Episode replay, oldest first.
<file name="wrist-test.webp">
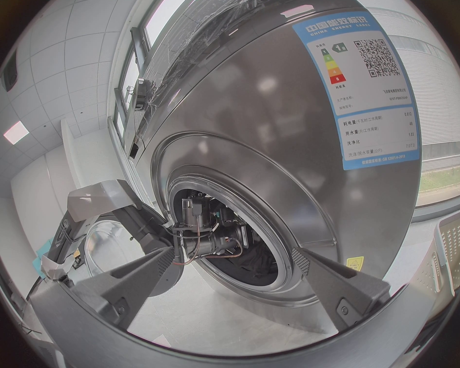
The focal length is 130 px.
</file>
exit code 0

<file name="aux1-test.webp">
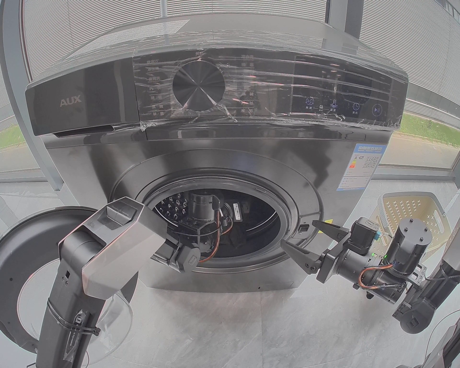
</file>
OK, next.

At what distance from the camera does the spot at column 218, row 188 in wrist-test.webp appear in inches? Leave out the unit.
6.5

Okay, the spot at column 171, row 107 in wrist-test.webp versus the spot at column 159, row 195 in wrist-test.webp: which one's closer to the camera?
spot at column 171, row 107 in wrist-test.webp

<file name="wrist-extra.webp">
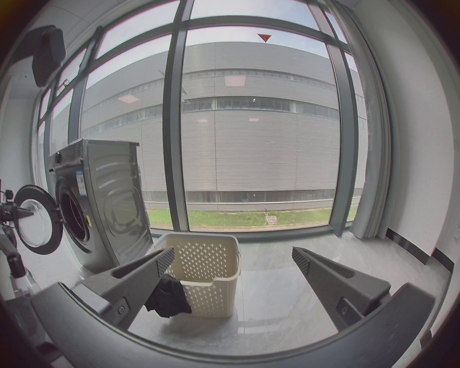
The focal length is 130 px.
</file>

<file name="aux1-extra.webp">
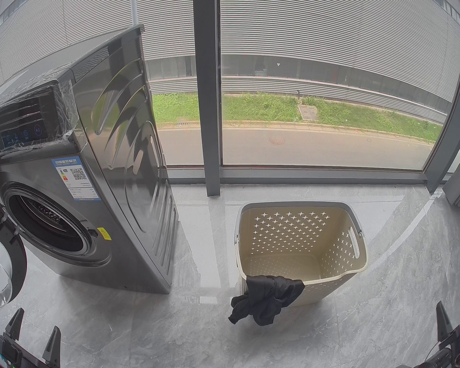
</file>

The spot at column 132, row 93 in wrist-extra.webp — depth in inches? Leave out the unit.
30.9

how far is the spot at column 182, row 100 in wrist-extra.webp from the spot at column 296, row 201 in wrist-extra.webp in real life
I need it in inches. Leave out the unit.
48.2

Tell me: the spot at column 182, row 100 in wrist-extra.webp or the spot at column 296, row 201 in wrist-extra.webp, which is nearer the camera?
spot at column 182, row 100 in wrist-extra.webp

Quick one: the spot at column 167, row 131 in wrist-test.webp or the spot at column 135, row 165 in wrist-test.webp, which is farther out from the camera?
spot at column 135, row 165 in wrist-test.webp

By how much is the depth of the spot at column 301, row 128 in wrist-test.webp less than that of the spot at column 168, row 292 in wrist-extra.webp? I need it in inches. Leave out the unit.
9.8

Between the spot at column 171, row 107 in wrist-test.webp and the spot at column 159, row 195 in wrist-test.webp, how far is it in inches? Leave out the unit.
10.5

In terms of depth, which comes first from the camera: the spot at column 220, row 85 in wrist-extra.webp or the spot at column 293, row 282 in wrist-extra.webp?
spot at column 293, row 282 in wrist-extra.webp

